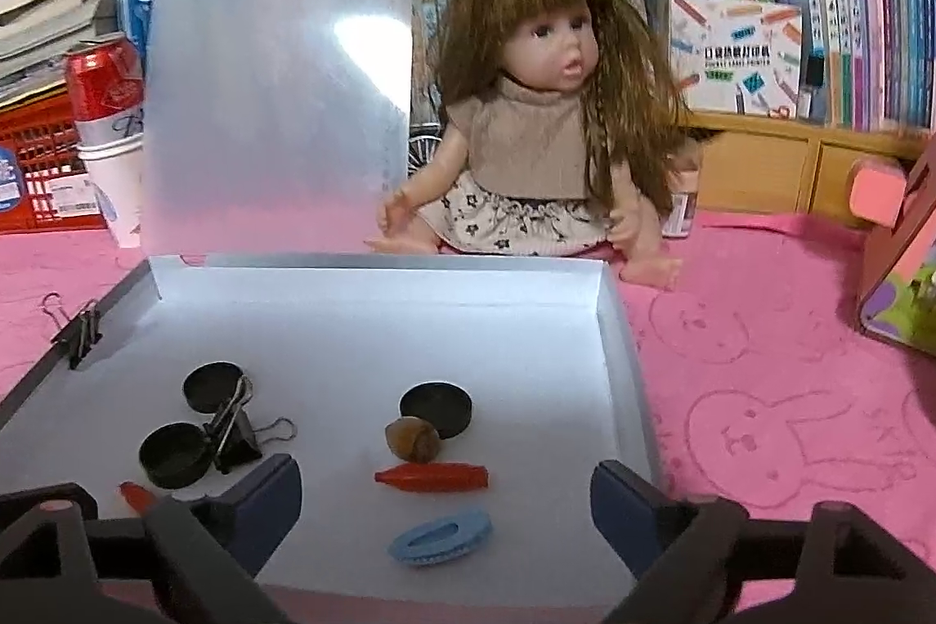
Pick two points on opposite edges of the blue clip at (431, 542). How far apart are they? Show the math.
True span ≈ 3.8 cm
Edge pixels: (391, 555), (491, 525)
Span in the image = √((491 − 391)² + (555 − 525)²) = 104 px
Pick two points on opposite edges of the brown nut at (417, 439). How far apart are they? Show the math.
True span ≈ 2.3 cm
Edge pixels: (386, 439), (440, 439)
Span in the image = 440 − 386 = 54 px
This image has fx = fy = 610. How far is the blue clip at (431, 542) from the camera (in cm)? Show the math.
Depth = focal length × true span ÷ span in the image = 610 × 3.8 ÷ 104 = 22.3 cm
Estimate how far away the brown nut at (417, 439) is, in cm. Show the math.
Depth = focal length × true span ÷ span in the image = 610 × 2.3 ÷ 54 = 26.0 cm
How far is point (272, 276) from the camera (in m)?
0.367
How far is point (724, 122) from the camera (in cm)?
43.6
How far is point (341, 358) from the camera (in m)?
0.320
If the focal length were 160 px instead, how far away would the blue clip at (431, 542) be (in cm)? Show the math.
Depth = focal length × true span ÷ span in the image = 160 × 3.8 ÷ 104 = 5.8 cm
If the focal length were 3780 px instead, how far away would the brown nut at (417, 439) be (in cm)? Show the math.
Depth = focal length × true span ÷ span in the image = 3780 × 2.3 ÷ 54 = 161.0 cm
